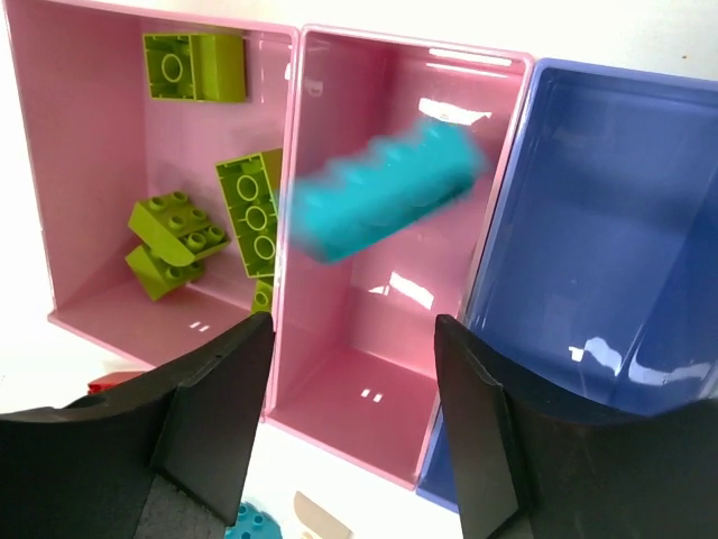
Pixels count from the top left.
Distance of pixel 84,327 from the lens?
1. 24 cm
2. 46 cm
1.
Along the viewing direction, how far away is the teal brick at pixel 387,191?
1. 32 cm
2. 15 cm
2.
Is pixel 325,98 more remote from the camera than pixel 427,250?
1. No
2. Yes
1.
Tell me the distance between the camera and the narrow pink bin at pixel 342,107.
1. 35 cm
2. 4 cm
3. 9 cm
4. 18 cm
4.
